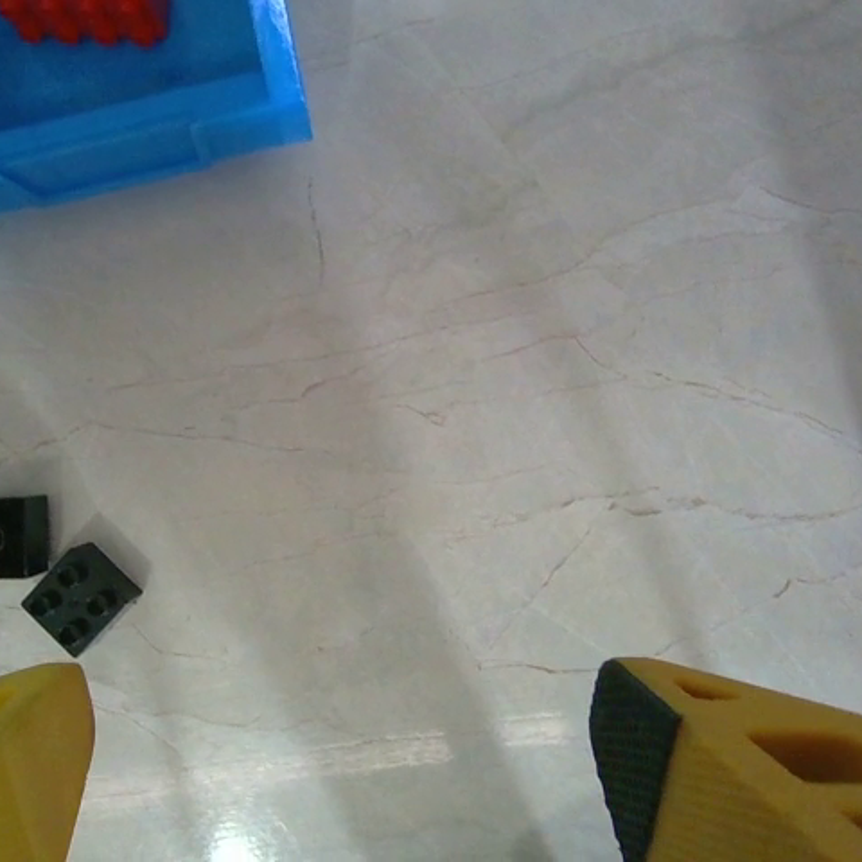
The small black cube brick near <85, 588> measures 3.5 centimetres across.
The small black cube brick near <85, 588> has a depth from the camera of 27.6 centimetres.
